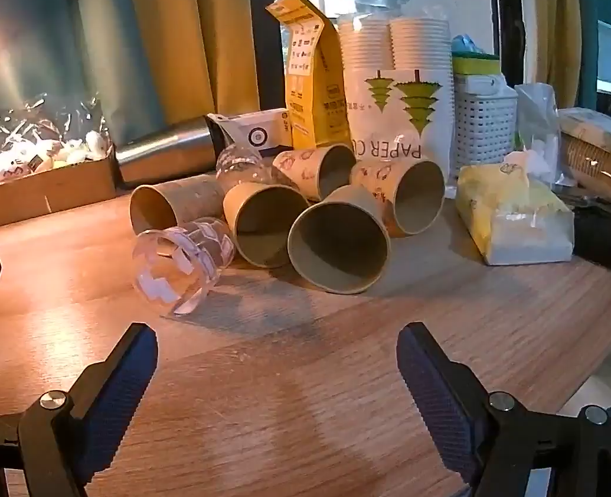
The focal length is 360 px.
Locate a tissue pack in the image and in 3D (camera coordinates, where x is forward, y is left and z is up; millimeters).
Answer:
[512, 218], at (267, -173, 23)

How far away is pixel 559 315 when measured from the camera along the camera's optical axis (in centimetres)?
22.2

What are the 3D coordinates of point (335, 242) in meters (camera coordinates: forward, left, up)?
(0.307, -0.026, 0.005)

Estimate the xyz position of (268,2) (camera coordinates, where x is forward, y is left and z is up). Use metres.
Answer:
(0.577, 0.062, 0.468)

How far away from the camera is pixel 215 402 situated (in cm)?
19.1

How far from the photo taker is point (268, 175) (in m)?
0.406

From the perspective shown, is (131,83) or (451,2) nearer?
(131,83)

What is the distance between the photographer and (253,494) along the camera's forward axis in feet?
0.463

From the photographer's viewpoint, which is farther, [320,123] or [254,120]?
[254,120]

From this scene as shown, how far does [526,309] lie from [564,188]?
7.19 inches

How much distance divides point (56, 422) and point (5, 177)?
51.9 centimetres

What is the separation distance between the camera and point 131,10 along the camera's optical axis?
399 millimetres

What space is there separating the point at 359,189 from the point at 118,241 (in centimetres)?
26.4

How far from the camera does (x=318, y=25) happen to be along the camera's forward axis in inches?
16.90

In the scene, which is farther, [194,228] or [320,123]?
[320,123]

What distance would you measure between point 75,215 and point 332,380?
432mm

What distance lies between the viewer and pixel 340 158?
0.391 meters

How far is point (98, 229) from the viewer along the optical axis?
0.397 meters
